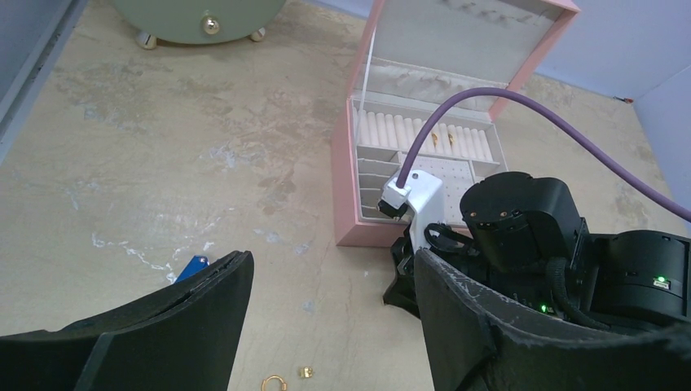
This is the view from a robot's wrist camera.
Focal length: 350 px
The forward distance from the fingertips along the gripper's pointing direction to the pink box at pixel (442, 48) is 0.343 metres.
Relative to the gripper, the pink box at pixel (442, 48) is on the right.
